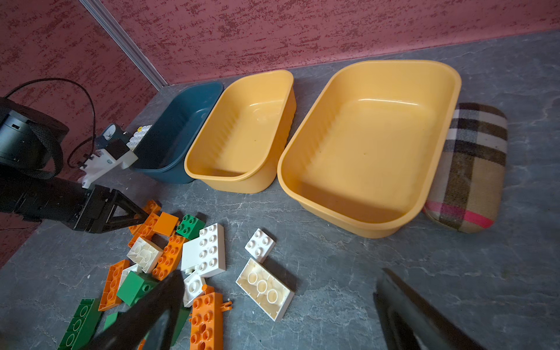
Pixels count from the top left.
> With 12 o'clock as straight ahead, which is closer to the direction of the green brick at <191, 225> for a viewer at the camera looking where it looks: 9 o'clock or 3 o'clock?
A: 9 o'clock
B: 3 o'clock
A: 9 o'clock
> To set a cup down right next to the small orange brick at <168, 221>, which side of the image should it go on, left or right?
A: right
B: left
B: left
